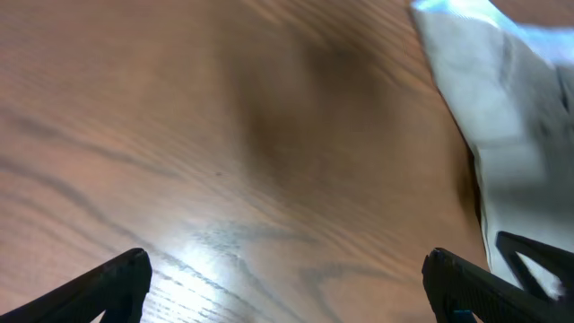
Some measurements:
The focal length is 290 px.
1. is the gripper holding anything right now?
no, nothing between the fingers
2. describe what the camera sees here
A brown wood-grain surface with a crumpled grey cloth with a light blue edge on the right, and black gripper fingers at the bottom.
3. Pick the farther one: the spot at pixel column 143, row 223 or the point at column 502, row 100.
Ranking the spot at pixel column 143, row 223 and the point at column 502, row 100 by depth, the farther comes out as the point at column 502, row 100.
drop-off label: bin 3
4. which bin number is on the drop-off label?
bin 3
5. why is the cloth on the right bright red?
It isn't red, the cloth is grey with a light blue edge.
